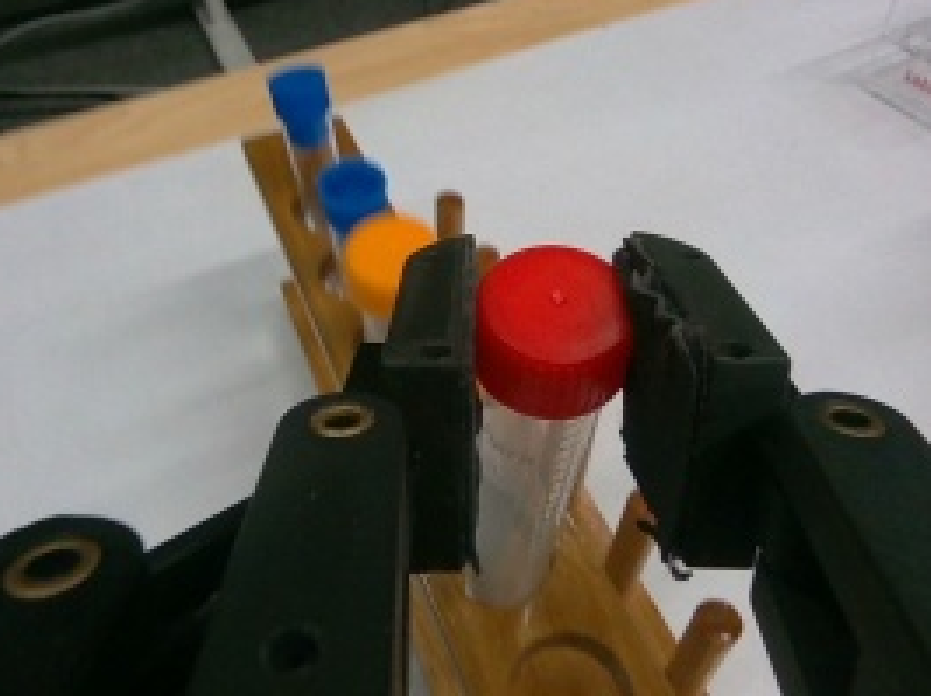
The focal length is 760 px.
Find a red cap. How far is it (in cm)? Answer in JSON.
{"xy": [554, 337], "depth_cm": 8.7}
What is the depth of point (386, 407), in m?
0.072
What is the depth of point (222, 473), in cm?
26.5
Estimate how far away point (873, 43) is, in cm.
46.5
